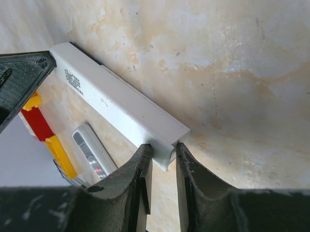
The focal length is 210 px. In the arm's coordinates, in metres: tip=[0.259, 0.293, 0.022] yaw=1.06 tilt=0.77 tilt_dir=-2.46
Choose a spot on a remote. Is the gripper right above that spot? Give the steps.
Remote: at (94, 150)
Spot straight below the gripper: (164, 146)
Offset right in the image ≈ -0.131 m
Offset up in the image ≈ -0.094 m
Image right, in the arm's axes = (cos(yaw), sin(yaw)) = (cos(1.06), sin(1.06)) = (0.489, 0.872)
Image up, in the arm's axes = (-sin(yaw), cos(yaw)) = (-0.872, 0.489)
Move = offset right * image right + offset up * image up = -0.131 * (0.489, 0.872) + (-0.094) * (-0.872, 0.489) = (0.018, -0.160) m
Target = tip + move = (0.259, 0.293) + (0.018, -0.160) = (0.277, 0.133) m
Distance to move = sqrt(0.018^2 + (-0.160)^2) = 0.161 m
Lined up (within 0.02 m)? 0.161 >= 0.02, so no
